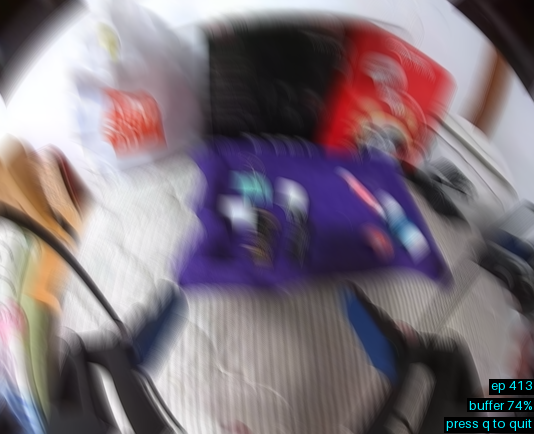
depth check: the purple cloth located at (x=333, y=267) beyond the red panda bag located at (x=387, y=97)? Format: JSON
{"answer": false}
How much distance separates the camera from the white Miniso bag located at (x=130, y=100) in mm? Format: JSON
{"answer_mm": 179}
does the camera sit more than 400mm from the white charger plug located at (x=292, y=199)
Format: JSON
{"answer": false}
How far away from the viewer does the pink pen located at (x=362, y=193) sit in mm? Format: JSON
{"answer_mm": 303}
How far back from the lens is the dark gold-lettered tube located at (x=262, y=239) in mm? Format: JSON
{"answer_mm": 241}
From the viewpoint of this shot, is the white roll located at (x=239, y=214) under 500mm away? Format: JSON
{"answer": true}
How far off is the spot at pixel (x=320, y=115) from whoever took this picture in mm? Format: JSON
{"answer_mm": 303}
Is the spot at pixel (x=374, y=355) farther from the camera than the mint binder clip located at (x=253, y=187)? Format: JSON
{"answer": false}
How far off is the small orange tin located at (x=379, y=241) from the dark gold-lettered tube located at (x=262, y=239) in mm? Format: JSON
{"answer_mm": 157}
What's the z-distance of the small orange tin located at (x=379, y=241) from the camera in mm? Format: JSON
{"answer_mm": 245}
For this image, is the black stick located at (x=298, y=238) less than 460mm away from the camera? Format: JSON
{"answer": true}
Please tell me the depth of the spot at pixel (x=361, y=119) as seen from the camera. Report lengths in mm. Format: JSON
{"answer_mm": 289}
